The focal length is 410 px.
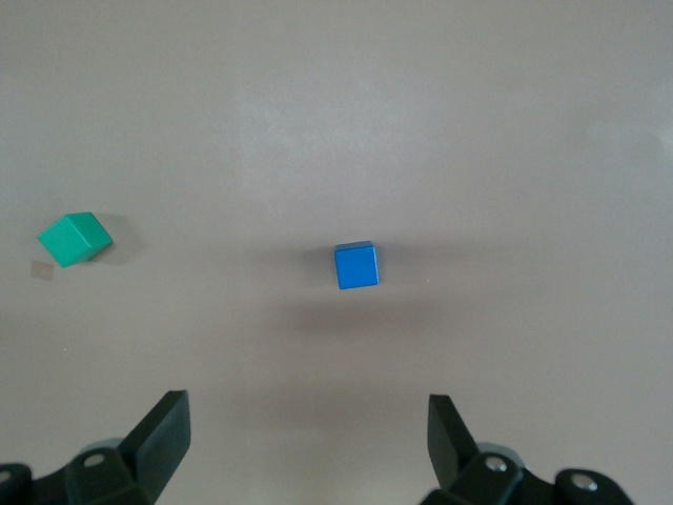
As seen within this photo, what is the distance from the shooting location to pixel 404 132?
1.699 ft

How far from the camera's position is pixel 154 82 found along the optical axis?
1.674 ft

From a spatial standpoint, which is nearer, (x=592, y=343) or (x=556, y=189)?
(x=556, y=189)

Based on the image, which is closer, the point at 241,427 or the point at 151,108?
the point at 151,108

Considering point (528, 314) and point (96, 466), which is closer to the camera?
point (96, 466)

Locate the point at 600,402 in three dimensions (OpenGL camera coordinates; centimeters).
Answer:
(37.8, -21.4, -58.2)

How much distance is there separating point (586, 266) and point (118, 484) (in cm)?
59.5

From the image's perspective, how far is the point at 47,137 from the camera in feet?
1.718

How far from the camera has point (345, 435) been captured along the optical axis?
0.595 m

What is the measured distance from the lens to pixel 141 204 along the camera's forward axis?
538 mm

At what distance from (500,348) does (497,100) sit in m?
0.333

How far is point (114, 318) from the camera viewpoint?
566 mm

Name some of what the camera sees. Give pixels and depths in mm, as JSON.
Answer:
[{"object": "blue cube", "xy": [355, 264], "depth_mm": 503}]

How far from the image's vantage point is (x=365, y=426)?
1.943ft

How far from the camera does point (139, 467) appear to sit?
0.115 m

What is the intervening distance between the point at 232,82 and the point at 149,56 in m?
0.108

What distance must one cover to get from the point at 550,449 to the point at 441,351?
9.00 inches

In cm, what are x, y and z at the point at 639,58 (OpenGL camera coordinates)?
(37.3, 24.3, -50.0)
